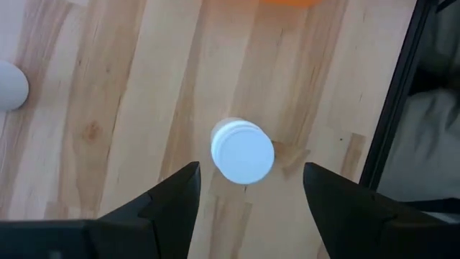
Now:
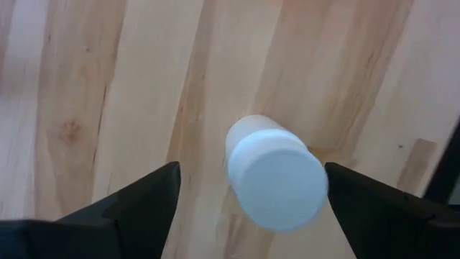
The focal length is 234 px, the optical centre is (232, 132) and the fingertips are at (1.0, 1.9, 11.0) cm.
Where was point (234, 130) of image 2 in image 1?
[216, 127]
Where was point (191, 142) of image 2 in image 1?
[184, 139]
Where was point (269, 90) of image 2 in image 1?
[242, 97]
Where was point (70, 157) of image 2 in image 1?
[89, 152]
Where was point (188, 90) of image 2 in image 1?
[182, 98]
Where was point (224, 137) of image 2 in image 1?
[209, 134]
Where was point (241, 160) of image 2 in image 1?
[218, 143]
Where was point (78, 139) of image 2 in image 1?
[96, 138]
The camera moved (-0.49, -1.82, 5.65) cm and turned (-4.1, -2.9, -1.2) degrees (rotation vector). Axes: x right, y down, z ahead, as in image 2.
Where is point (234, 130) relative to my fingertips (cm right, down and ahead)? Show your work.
Same point in image 1: (216, 127)
Lens distortion: small
Corrected for the turn = (216, 127) rotated by (4.1, 2.9, 1.2) degrees = (228, 110)
Disparity in y = 110 - 130 = -20 px
Pixels from centre = 110 - 132 = -22 px
Depth = (focal length * move down - pixels from centre * move ahead) / disparity = (234 * (-1.82) - (-22) * 5.65) / (-20) = (-425.88 - (-124.3)) / (-20) = -301.58 / (-20) = 15.1 cm
Right of the camera = (x - centre x) * depth / focal length = (234 - 232) * 15.1 / 234 = 0.1 cm
Down from the camera = (y - centre y) * depth / focal length = (130 - 132) * 15.1 / 234 = -0.1 cm
From the fingertips = (right, down, depth) - fingertips = (0.1, -0.1, 15.1) - (1.0, 1.9, 11.0) = (-0.9, -2.0, 4.1) cm
Between the fingers? no
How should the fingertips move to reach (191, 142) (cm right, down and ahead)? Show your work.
Same point in image 1: (184, 139)
Lens distortion: small
Corrected for the turn = (184, 139) rotated by (4.1, 2.9, 1.2) degrees = (196, 121)
Disparity in y = 121 - 142 = -21 px
Pixels from centre = 121 - 132 = -11 px
Depth = (focal length * move down - pixels from centre * move ahead) / disparity = (234 * (-1.82) - (-11) * 5.65) / (-21) = (-425.88 - (-62.15)) / (-21) = -363.73 / (-21) = 17.3 cm
Right of the camera = (x - centre x) * depth / focal length = (191 - 232) * 17.3 / 234 = -3.0 cm
Down from the camera = (y - centre y) * depth / focal length = (142 - 132) * 17.3 / 234 = 0.7 cm
From the fingertips = (right, down, depth) - fingertips = (-3.0, 0.7, 17.3) - (1.0, 1.9, 11.0) = (-4.0, -1.2, 6.3) cm
Between the fingers? no
